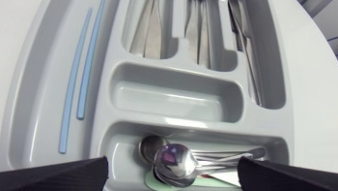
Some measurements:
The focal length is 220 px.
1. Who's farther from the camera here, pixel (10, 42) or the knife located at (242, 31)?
The knife located at (242, 31) is further.
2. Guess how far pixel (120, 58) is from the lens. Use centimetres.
Roughly 18.7 cm.
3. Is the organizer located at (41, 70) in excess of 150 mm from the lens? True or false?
True.
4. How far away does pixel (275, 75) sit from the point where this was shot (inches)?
Approximately 9.6 in.
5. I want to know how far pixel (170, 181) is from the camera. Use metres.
It's roughly 0.178 m from the lens.
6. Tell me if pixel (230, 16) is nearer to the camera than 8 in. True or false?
False.
